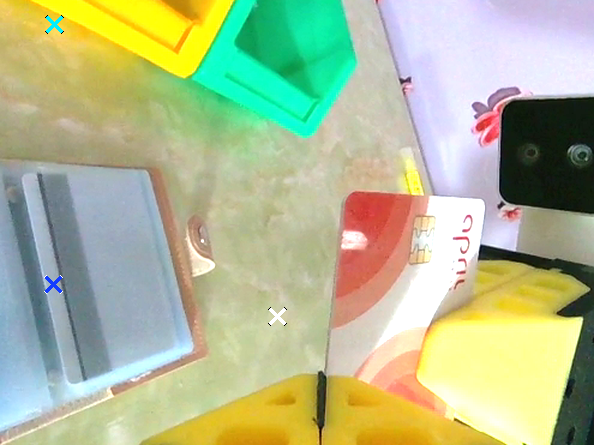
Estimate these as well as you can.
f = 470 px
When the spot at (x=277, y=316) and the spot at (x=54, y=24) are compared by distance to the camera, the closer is the spot at (x=54, y=24).
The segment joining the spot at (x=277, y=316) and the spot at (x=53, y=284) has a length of 15.5 cm.
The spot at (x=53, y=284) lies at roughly 18.7 cm from the camera.
